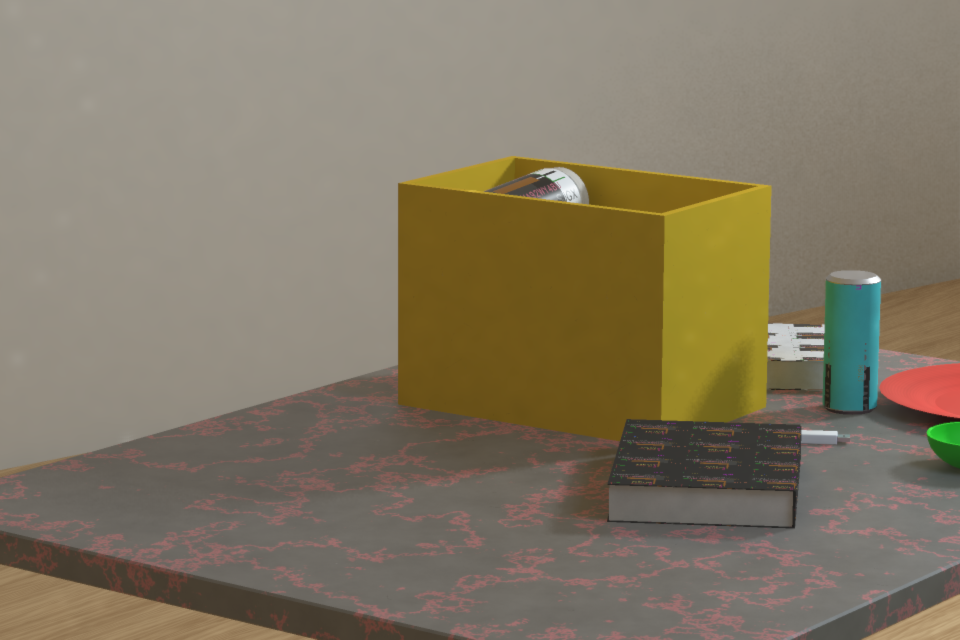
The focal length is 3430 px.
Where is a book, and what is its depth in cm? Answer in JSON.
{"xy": [706, 474], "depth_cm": 297.2}
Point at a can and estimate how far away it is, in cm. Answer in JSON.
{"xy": [851, 342], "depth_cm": 331.3}
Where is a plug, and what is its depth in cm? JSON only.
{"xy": [823, 437], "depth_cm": 321.4}
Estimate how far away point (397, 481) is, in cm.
307.4
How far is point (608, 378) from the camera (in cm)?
321.8
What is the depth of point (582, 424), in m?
3.24
